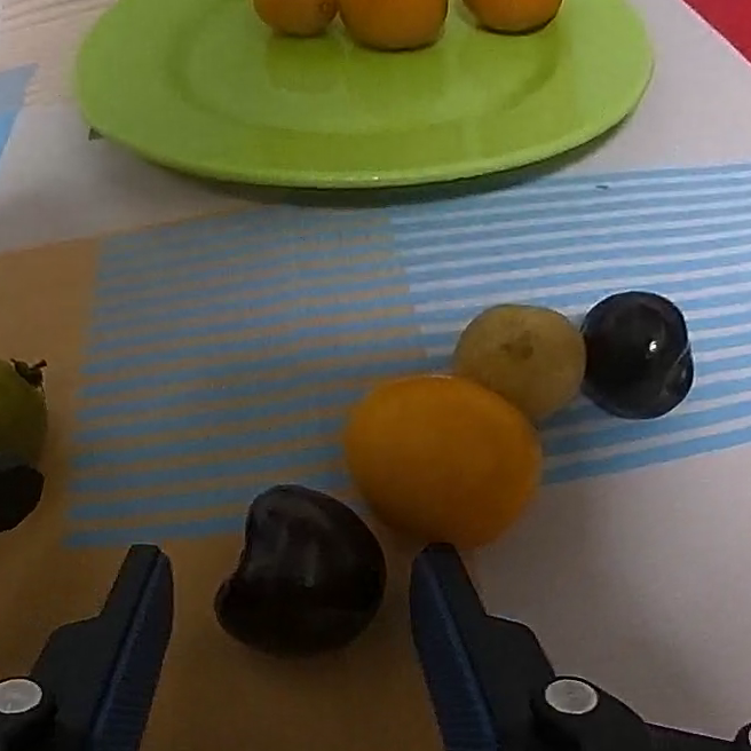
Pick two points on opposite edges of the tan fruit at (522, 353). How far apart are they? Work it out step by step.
Real size ≈ 2.7 cm
Edge pixels: (469, 320), (579, 388)
Size in pixels = √((579 − 469)² + (388 − 320)²) = 129 px
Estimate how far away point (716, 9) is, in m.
0.266
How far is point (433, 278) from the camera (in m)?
0.180
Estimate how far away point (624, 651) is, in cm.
11.8
